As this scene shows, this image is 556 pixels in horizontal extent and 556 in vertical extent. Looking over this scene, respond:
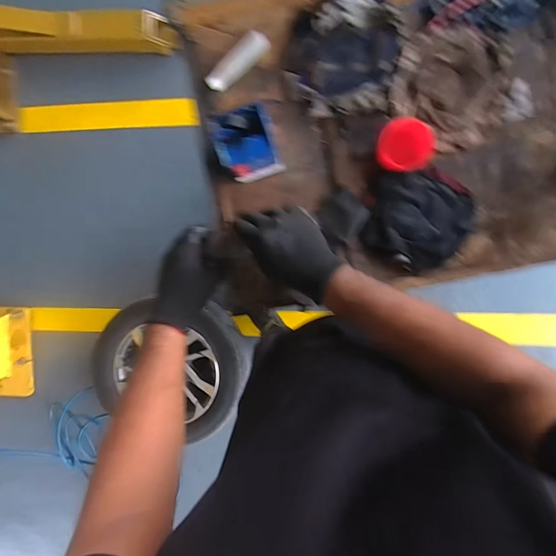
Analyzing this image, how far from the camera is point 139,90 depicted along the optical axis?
5.671 ft

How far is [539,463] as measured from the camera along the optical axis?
0.237m

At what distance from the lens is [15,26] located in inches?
59.82

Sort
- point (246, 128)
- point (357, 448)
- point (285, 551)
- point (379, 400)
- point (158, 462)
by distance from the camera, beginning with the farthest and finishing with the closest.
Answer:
point (246, 128) > point (158, 462) > point (379, 400) > point (357, 448) > point (285, 551)

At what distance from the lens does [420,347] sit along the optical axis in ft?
1.111

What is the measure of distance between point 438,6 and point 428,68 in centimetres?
9.3

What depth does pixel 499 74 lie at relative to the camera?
1.644 ft

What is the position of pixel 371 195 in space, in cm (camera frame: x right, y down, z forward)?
(14.5, -12.7, 51.9)

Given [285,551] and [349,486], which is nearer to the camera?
[285,551]

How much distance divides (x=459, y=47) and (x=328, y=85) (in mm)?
201

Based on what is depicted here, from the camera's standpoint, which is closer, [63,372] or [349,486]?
[349,486]

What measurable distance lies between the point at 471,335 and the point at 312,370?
157mm

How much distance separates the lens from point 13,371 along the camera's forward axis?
156.1 centimetres

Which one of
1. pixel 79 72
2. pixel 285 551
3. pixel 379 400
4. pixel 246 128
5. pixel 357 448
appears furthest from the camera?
pixel 79 72

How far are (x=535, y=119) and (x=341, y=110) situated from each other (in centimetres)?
29.1

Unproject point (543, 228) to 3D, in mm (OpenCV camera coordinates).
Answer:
(394, -73, 497)

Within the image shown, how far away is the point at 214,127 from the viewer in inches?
18.57

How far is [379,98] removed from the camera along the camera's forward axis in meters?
0.520

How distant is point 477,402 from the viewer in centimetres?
29.9

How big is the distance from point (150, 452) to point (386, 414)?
0.828 ft

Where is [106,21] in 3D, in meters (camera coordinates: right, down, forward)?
(-0.775, -1.155, 1.509)

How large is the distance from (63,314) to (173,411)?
157.5 cm
